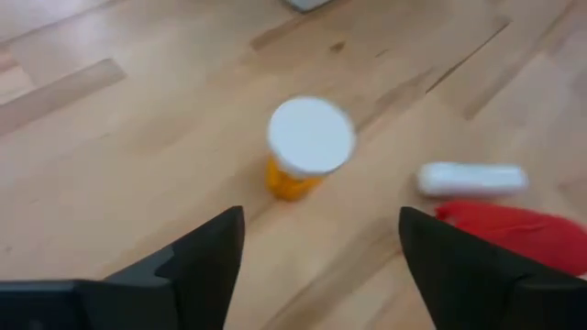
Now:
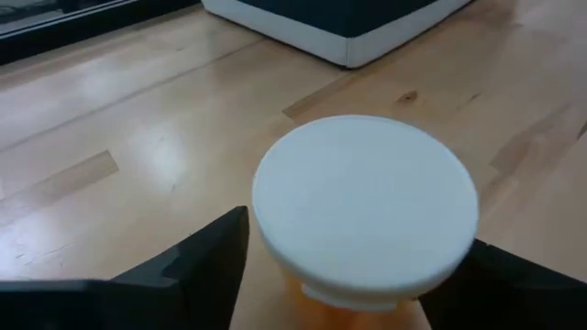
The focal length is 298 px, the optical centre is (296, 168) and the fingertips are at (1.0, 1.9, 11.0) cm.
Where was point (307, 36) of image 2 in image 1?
out of view
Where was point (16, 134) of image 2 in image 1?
[20, 26]
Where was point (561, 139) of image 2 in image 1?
[419, 92]
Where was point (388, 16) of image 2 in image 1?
out of view
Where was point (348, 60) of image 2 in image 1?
[301, 3]
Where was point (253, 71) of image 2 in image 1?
out of view
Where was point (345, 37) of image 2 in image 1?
out of view
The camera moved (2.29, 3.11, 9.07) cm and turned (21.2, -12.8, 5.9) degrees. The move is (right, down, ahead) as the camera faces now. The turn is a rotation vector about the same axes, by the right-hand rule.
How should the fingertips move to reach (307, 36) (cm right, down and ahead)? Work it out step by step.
Match in image 1: out of view, so can't triangulate
Depth by eye ≈ 22.4 cm
Right of the camera = (x - centre x) * depth / focal length = (307 - 296) * 22.4 / 298 = 0.8 cm
Down from the camera = (y - centre y) * depth / focal length = (36 - 168) * 22.4 / 298 = -9.9 cm
Offset = (right, down, depth) - fingertips = (0.8, -9.9, 22.4) - (1.0, 1.9, 11.0) = (-0.2, -11.8, 11.4) cm
If I closed now, would that point be between the fingertips? no
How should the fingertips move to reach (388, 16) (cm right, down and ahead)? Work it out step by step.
Match in image 1: out of view, so can't triangulate
Depth by eye ≈ 21.0 cm
Right of the camera = (x - centre x) * depth / focal length = (388 - 296) * 21.0 / 298 = 6.5 cm
Down from the camera = (y - centre y) * depth / focal length = (16 - 168) * 21.0 / 298 = -10.7 cm
Offset = (right, down, depth) - fingertips = (6.5, -10.7, 21.0) - (1.0, 1.9, 11.0) = (5.5, -12.6, 10.0) cm
If I closed now, would that point be between the fingertips? no
